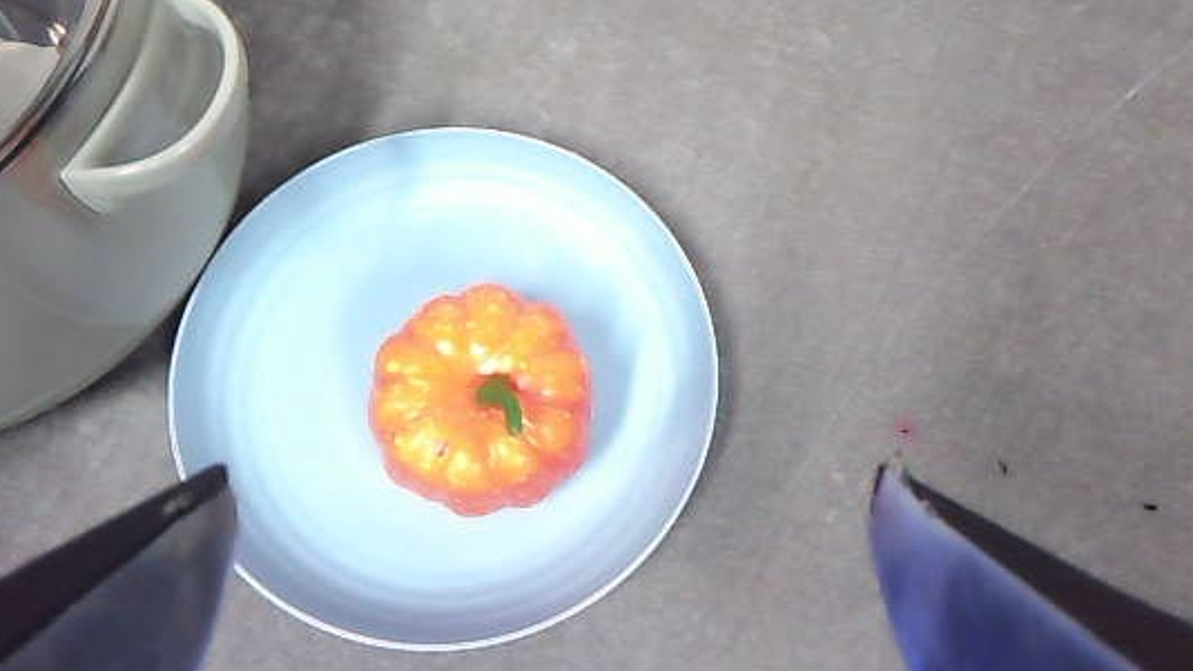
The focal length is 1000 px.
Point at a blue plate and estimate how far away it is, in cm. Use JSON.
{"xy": [282, 391], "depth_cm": 38.8}
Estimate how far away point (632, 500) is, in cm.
37.0
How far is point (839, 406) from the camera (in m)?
0.388
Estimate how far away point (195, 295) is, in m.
0.377
